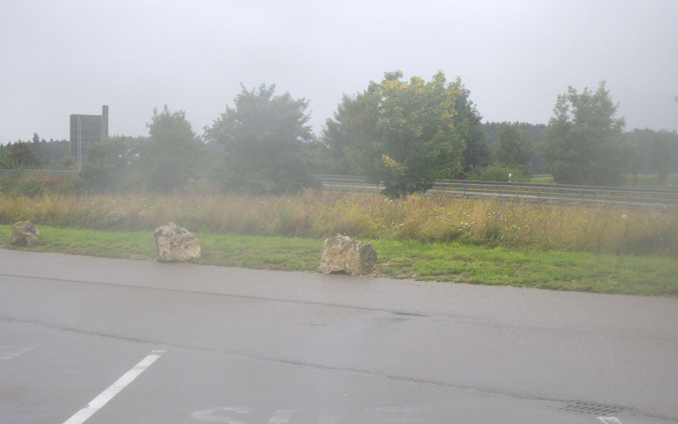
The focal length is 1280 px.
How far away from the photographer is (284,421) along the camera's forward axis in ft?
28.3

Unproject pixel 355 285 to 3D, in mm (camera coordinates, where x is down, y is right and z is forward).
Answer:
(1045, 231, 18194)

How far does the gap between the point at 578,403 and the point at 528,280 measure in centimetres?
848

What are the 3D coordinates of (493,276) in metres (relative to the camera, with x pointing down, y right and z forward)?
(0.93, 2.25, 18.56)

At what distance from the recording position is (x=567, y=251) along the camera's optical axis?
2018 cm

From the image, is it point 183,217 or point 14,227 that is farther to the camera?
point 14,227

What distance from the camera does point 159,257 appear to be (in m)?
23.7

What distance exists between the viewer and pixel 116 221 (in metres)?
29.6

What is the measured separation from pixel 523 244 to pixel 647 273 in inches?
145

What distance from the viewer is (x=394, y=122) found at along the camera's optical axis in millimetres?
54636

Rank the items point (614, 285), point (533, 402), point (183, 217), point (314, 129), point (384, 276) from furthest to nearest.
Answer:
point (314, 129), point (183, 217), point (384, 276), point (614, 285), point (533, 402)

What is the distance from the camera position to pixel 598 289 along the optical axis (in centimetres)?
1676

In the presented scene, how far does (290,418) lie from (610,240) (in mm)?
12190

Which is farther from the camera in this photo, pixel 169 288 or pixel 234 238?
pixel 234 238

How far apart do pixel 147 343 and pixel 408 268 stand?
7.81 metres

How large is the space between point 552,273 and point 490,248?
2897mm

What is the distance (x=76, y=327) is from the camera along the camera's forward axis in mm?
14152

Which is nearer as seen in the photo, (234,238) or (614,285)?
(614,285)

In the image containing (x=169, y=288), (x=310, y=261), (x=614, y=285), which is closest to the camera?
(x=614, y=285)

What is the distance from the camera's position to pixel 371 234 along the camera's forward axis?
23.6m

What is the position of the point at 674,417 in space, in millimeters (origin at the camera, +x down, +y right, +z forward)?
(1400, 2294, 8733)

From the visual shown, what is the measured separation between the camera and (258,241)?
80.4ft

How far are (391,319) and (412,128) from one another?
41.0 meters
